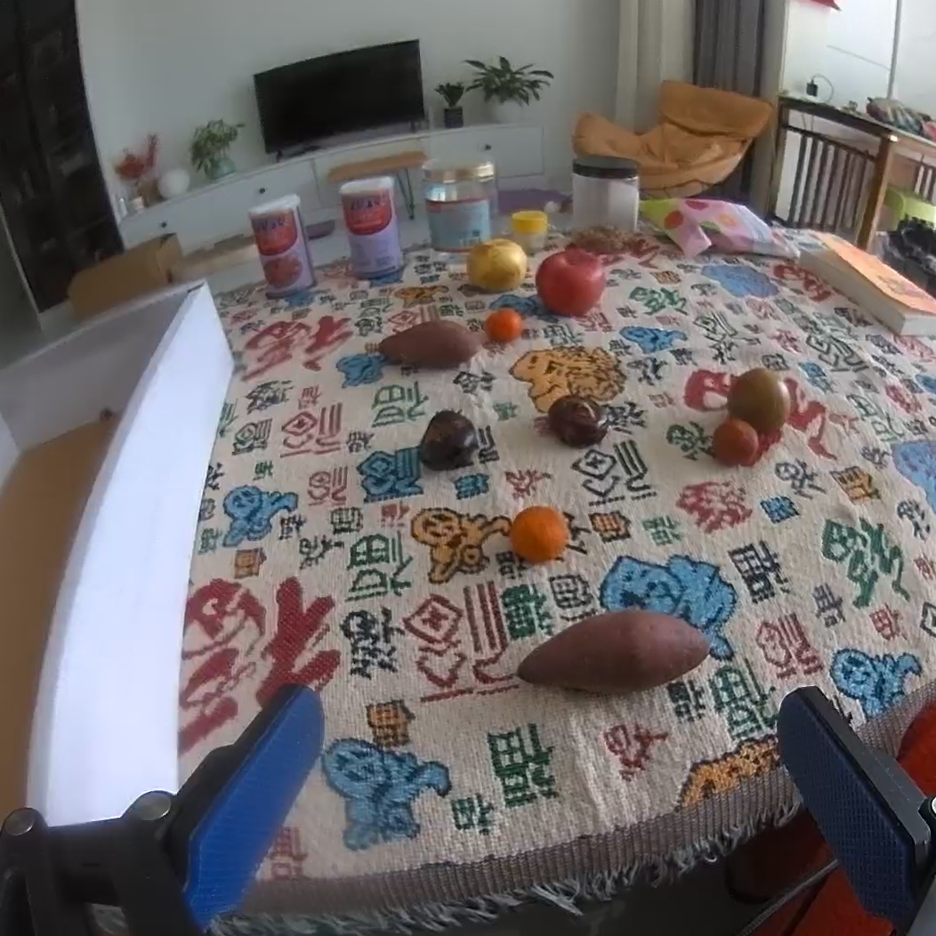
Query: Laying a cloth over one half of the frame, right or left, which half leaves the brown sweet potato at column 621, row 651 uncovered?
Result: left
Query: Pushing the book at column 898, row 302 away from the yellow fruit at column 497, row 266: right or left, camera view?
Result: right
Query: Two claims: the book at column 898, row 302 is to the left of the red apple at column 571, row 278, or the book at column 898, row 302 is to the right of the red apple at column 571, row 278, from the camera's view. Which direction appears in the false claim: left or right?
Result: left
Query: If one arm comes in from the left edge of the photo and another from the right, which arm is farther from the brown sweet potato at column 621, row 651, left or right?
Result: left
